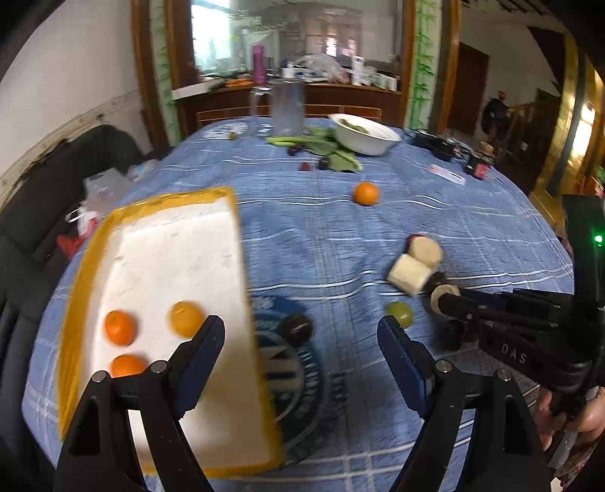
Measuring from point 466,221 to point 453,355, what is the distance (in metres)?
0.23

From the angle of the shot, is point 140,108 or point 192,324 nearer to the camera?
point 192,324

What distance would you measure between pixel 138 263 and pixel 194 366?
0.23 metres

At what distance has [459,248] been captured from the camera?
25.8 cm

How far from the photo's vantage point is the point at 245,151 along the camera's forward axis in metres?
0.45

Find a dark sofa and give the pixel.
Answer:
(67, 170)

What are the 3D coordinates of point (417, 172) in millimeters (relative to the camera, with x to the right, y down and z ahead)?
(228, -161, 397)

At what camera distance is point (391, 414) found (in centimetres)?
13.6

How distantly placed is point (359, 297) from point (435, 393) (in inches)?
5.70

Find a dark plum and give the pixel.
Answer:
[295,327]

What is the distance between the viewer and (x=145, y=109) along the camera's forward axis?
99.4 cm

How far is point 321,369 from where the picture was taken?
0.17m

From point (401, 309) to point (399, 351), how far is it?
0.11 meters

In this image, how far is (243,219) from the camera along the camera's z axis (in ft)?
0.95

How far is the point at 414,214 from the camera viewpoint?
0.985 ft

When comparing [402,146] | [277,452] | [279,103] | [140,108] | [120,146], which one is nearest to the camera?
[277,452]

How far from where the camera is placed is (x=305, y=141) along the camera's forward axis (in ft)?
1.48

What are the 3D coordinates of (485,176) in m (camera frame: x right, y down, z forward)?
(0.462, -0.196, 0.423)

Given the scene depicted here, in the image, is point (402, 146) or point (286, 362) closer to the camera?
point (286, 362)
